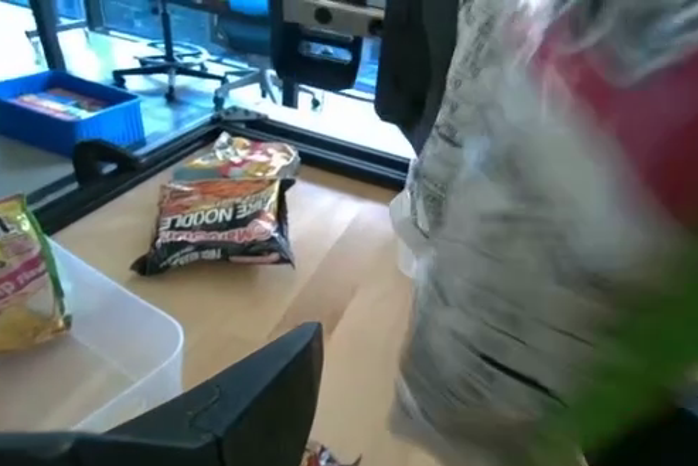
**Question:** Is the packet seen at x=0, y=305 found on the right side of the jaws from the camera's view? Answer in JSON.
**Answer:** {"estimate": false}

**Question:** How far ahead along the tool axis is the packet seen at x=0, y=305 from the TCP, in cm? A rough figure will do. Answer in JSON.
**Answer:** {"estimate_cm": 16}

